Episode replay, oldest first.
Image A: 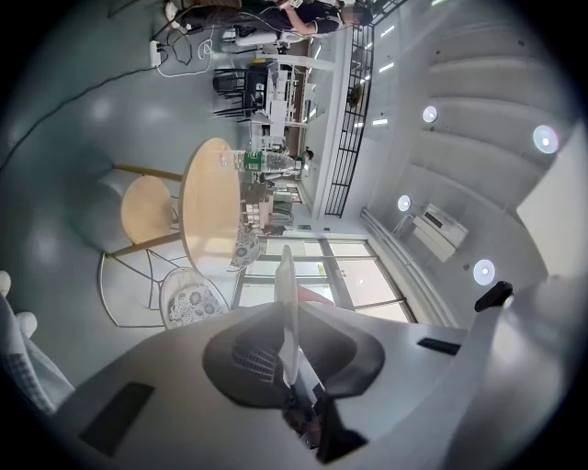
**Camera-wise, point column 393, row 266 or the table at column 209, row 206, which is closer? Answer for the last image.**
table at column 209, row 206

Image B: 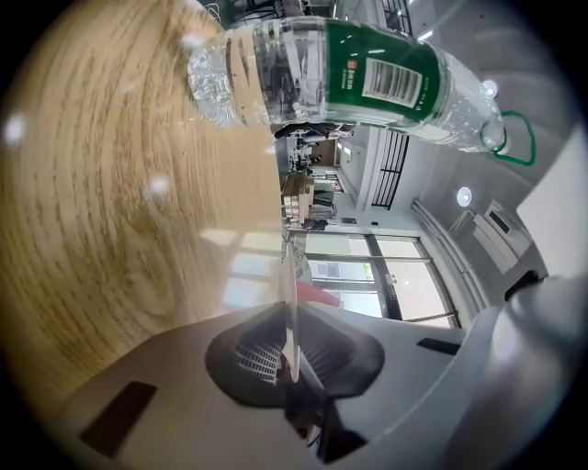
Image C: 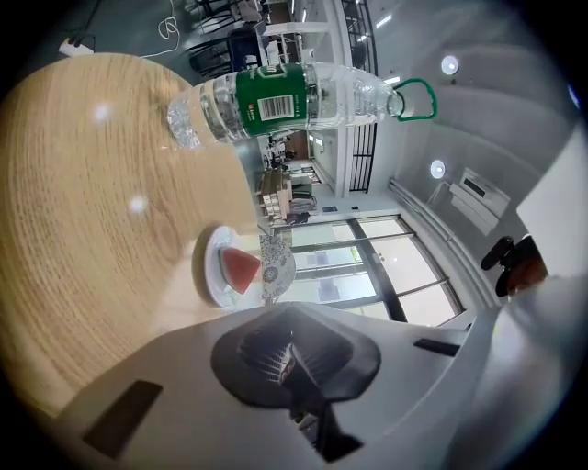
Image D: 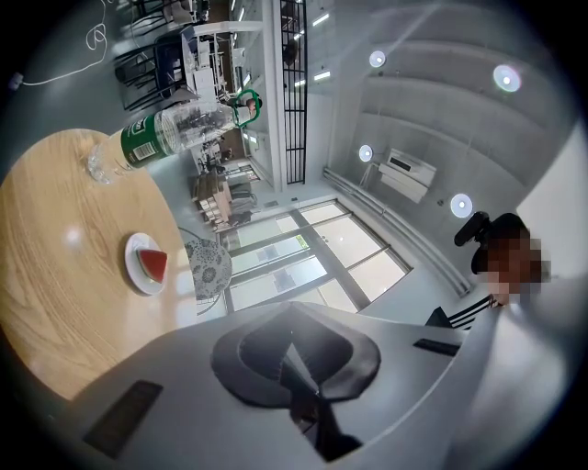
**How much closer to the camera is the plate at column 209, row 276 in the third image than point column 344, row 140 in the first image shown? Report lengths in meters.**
3.7

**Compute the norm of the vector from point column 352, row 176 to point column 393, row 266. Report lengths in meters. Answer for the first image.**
3.3

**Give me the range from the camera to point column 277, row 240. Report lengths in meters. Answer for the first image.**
4.3

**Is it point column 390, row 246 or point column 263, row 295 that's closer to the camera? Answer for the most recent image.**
point column 263, row 295

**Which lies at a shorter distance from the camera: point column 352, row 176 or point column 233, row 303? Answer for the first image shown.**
point column 233, row 303

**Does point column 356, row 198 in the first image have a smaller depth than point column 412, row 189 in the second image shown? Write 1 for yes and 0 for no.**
0

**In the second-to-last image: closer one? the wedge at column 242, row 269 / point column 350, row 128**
wedge at column 242, row 269

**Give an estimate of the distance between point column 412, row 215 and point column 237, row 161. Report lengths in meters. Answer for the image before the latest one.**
4.7

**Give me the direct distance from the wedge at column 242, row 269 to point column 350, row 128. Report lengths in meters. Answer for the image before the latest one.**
4.4

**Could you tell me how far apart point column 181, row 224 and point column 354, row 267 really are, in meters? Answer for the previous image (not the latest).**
3.2

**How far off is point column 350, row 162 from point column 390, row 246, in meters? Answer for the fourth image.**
3.5

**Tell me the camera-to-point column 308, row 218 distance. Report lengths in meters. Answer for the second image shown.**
3.5

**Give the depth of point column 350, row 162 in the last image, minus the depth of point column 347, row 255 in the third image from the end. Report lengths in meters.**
1.5

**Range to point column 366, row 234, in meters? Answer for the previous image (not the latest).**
3.5

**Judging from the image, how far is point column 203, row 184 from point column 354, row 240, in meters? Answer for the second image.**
3.9

